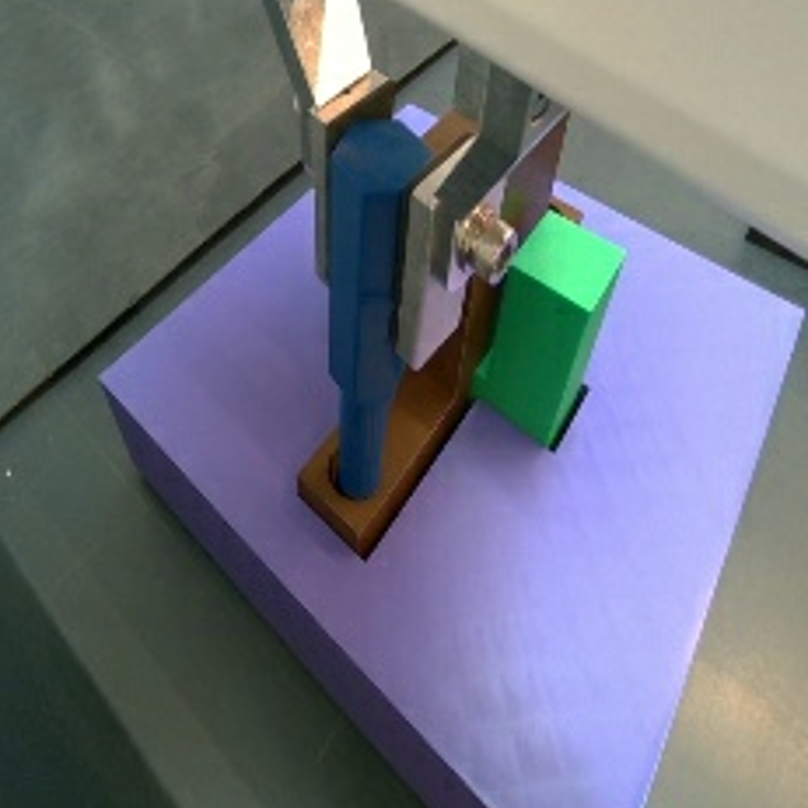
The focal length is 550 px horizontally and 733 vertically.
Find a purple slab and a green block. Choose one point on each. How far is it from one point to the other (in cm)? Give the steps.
Purple slab: at (519, 641), depth ≈ 17.9 cm
Green block: at (557, 288), depth ≈ 18.1 cm
Offset in the image plane ≈ 8.8 cm
Depth offset = 18.1 - 17.9 = 0.2 cm
Total distance = sqrt(offset in the image plane^2 + depth offset^2) = sqrt(8.8^2 + 0.2^2) = 8.8 cm
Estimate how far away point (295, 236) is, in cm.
28.3
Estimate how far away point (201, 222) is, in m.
0.36
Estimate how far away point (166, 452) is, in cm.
21.8
